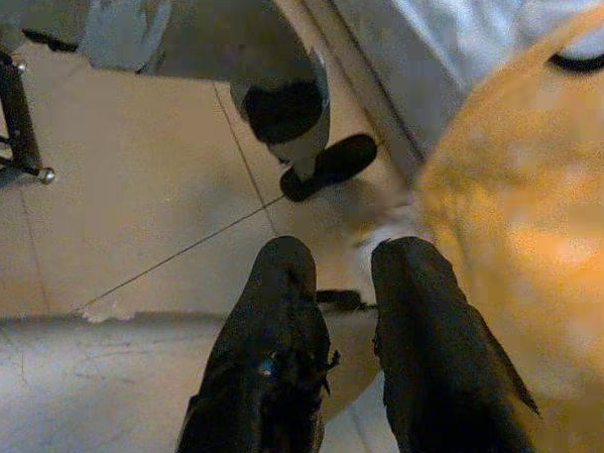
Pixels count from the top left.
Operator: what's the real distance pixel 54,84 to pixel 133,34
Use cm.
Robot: 83 centimeters
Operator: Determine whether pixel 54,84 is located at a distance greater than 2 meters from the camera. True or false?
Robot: false
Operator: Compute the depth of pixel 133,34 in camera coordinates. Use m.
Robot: 0.24 meters
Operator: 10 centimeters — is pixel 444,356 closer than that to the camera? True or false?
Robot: true
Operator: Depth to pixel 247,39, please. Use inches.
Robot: 12 inches
